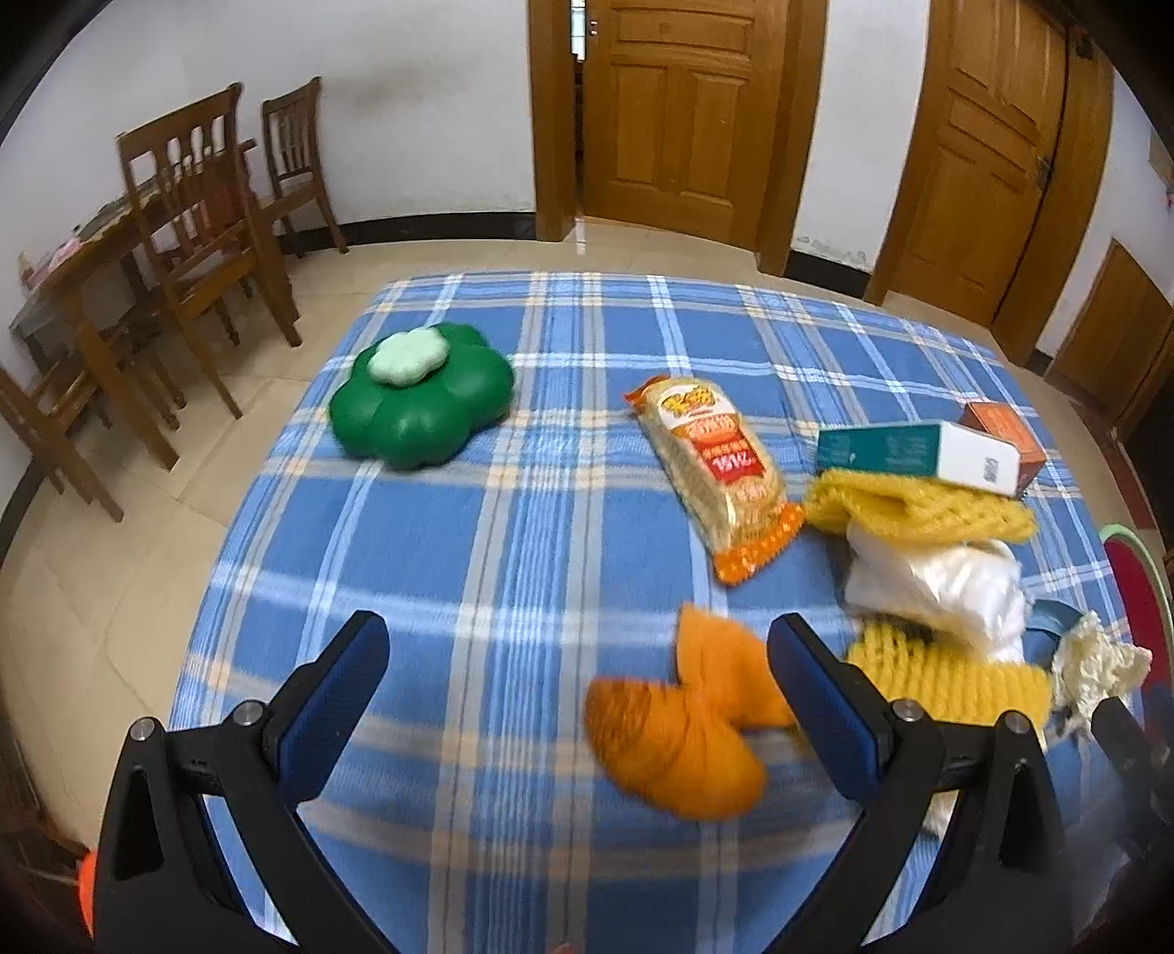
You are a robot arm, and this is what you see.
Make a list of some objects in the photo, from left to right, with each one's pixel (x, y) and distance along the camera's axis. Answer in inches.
green flower-shaped object: [403, 359]; 7.6 in
green flower-shaped object: [428, 421]; 7.4 in
packaged snack: [731, 486]; 6.6 in
yellow foam fruit net: [901, 508]; 4.6 in
teal and white box: [954, 453]; 4.2 in

